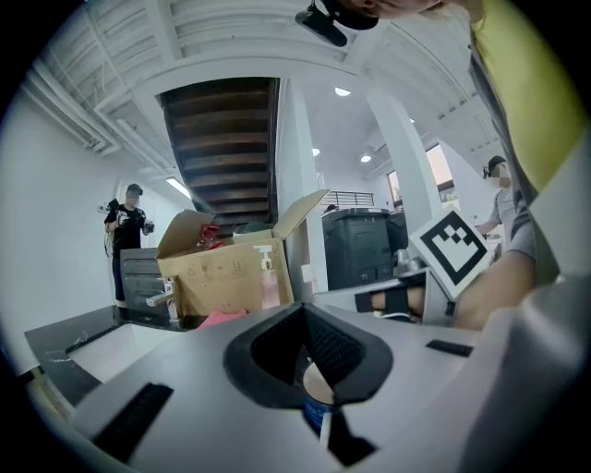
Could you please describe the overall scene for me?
This is a wide, fisheye view of a bright room with white walls, a white ceiling and the underside of a dark staircase. An open carton, a pump bottle and a sink with a faucet are near the gripper, with a large dark bin further back. A few people are around, including one dressed in black on the left and one in yellow close to the camera on the right.
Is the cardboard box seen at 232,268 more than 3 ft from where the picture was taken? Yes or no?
No
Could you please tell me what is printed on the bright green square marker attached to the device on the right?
The marker is actually black and white.
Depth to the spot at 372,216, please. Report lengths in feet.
Roughly 3.2 ft
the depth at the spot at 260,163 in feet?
Roughly 5.6 ft
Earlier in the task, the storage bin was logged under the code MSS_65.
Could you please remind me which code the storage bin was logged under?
The storage bin was logged under the code MSS_65.
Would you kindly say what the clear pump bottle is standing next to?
The pump bottle is next to the open cardboard box.
